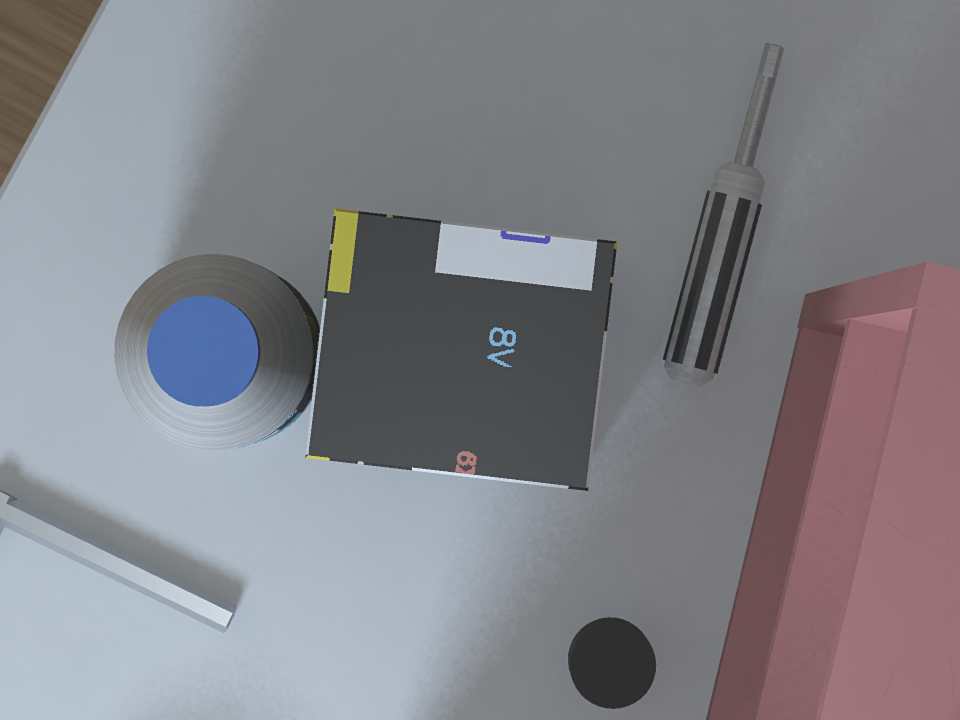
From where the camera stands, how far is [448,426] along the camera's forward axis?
1071mm

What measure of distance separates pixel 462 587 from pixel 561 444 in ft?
0.433

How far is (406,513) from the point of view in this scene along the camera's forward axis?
1192 millimetres

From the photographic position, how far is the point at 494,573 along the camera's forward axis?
119.2cm

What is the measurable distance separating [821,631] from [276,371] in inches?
6.72

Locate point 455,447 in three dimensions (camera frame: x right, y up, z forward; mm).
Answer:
(-7, -24, 1071)

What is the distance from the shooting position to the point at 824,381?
1.182 meters

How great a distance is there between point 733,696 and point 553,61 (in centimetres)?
20.0

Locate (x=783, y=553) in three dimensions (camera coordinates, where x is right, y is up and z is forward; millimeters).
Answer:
(92, -58, 1181)

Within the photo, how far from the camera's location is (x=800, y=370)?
1182 millimetres

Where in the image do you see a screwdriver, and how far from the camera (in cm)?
(721, 246), 117.6 cm

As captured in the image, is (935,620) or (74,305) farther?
(74,305)

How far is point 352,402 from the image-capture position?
1.071 metres

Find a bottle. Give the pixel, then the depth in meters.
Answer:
(217, 352), 1.056 meters

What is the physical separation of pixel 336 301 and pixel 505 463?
64 mm

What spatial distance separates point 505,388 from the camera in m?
1.071

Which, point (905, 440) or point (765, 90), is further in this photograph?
point (765, 90)

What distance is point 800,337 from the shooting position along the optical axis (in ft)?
3.877

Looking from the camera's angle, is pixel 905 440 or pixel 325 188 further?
pixel 325 188
